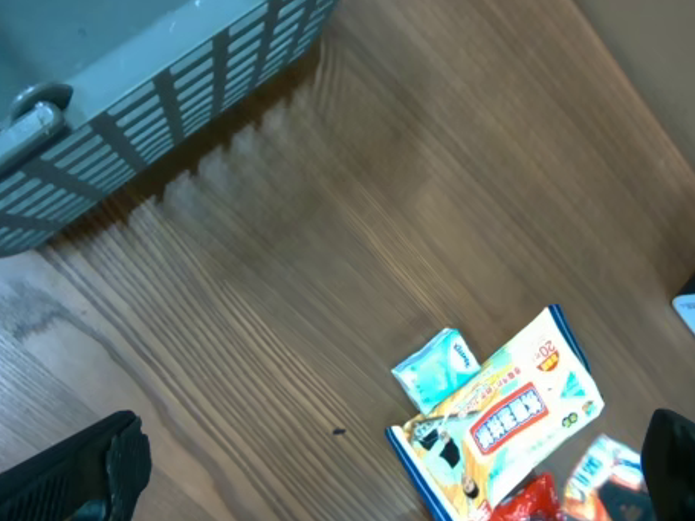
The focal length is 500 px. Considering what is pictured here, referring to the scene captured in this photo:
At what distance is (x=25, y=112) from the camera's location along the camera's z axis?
0.600 ft

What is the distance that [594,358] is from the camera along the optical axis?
1.768 feet

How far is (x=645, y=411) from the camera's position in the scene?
550 mm

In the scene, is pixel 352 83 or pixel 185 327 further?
pixel 352 83

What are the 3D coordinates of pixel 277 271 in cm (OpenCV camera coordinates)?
(-6.4, 1.0, 47.4)

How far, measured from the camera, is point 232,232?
0.47m

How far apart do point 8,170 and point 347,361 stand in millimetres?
337

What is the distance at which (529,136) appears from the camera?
53.4 cm

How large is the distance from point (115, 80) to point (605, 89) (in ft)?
1.81

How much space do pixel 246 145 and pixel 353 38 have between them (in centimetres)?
15.5

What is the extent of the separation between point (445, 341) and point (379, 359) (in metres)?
0.07

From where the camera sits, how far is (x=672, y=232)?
568mm

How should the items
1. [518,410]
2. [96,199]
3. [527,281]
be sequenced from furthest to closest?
[527,281]
[518,410]
[96,199]

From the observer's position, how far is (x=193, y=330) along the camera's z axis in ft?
1.50

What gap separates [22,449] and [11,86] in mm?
291

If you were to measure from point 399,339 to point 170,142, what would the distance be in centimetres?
27.2

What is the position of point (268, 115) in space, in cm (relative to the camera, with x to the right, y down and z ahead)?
(-7.4, -13.7, 47.9)

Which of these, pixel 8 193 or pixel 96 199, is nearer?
pixel 8 193

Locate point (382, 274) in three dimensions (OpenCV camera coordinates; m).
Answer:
(0.036, 0.014, 0.494)

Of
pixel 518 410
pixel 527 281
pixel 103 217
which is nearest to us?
pixel 103 217

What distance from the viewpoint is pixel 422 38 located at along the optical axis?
515 mm

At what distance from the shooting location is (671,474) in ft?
0.26

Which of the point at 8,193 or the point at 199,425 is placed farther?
the point at 199,425
